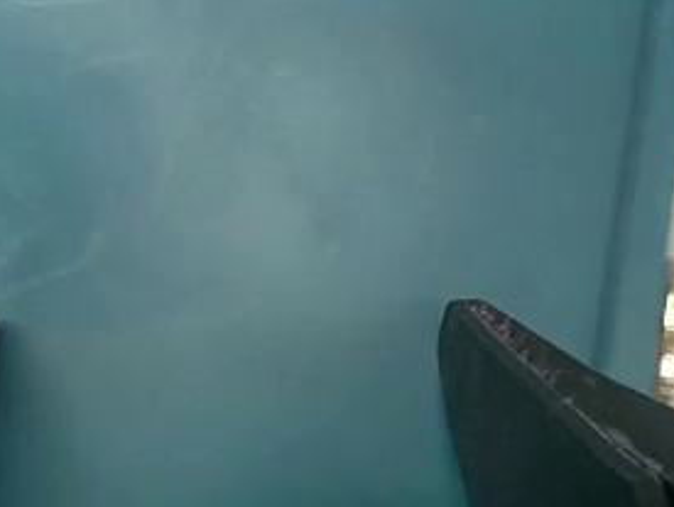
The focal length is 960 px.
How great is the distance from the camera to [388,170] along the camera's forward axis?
15.5 cm

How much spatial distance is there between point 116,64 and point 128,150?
15 millimetres

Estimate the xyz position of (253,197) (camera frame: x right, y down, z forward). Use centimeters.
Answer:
(-1.4, -0.9, 15.4)

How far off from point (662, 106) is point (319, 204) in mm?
57

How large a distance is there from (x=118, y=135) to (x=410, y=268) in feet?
0.17

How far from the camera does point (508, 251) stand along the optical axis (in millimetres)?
154

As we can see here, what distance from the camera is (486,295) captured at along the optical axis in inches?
6.02

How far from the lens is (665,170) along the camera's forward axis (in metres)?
0.15

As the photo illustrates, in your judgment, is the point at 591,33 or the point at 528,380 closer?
the point at 528,380

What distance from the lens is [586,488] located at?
9.4cm

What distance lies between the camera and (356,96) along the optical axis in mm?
156

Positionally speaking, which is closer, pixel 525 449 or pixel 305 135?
pixel 525 449

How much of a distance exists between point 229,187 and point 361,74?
29 millimetres

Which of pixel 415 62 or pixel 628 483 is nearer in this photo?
pixel 628 483

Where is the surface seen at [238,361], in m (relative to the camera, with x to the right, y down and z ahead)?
(-0.015, 0.017, 0.150)

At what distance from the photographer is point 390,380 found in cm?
15.0

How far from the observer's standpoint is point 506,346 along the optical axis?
12.3cm

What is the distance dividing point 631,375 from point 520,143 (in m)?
0.04

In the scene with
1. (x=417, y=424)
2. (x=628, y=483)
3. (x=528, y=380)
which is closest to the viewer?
(x=628, y=483)

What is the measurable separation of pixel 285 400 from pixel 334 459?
0.01 m

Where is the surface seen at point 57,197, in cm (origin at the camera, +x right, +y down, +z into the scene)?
(-4.5, -0.9, 15.2)

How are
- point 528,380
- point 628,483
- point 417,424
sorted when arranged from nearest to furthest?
point 628,483
point 528,380
point 417,424

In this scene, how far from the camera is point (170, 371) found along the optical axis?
0.15m
